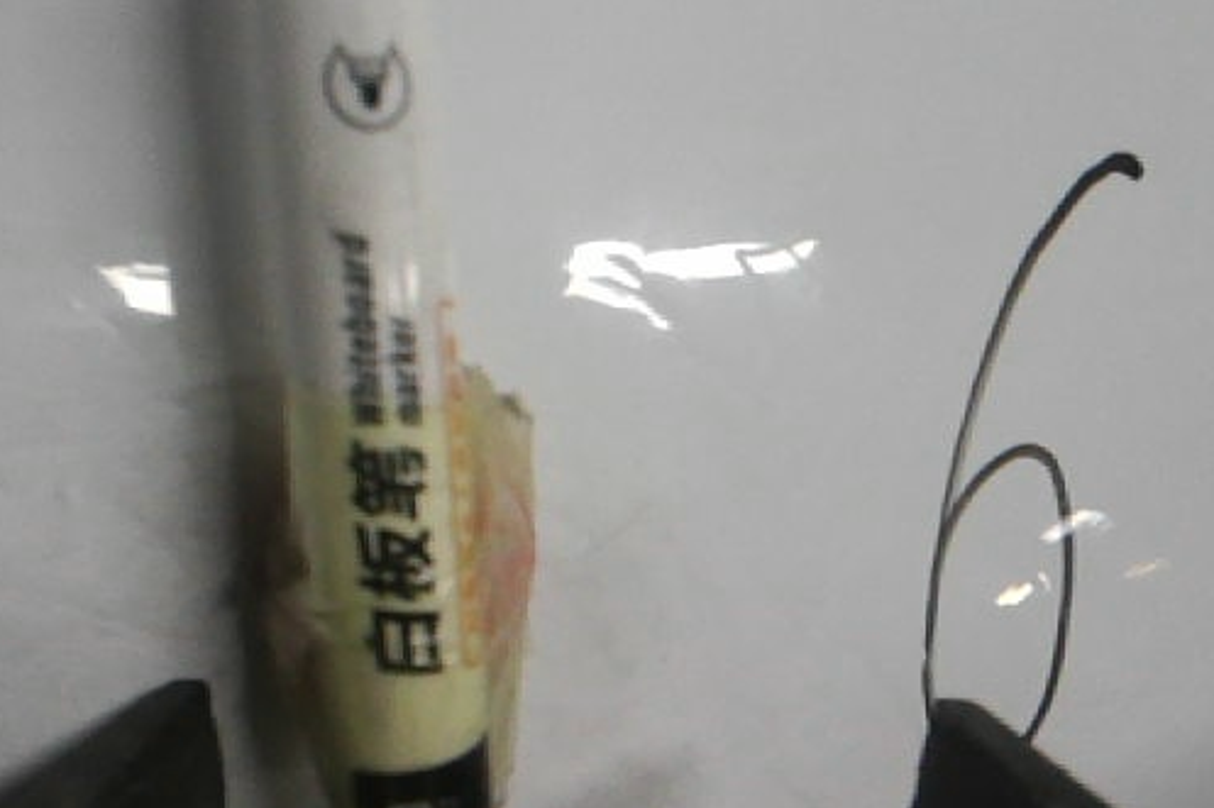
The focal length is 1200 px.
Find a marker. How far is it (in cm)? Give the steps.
Pixel: (382, 469)
Endpoints: (292, 487), (473, 473)
Span in the image = √((473 - 292)² + (487 - 473)²) = 182 px
True span ≈ 1.5 cm
Distance from the camera = focal length · true span / span in the image = 1200 · 1.5 / 182 = 9.9 cm
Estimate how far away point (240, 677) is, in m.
0.122
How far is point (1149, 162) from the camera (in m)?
0.167
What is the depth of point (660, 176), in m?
0.129
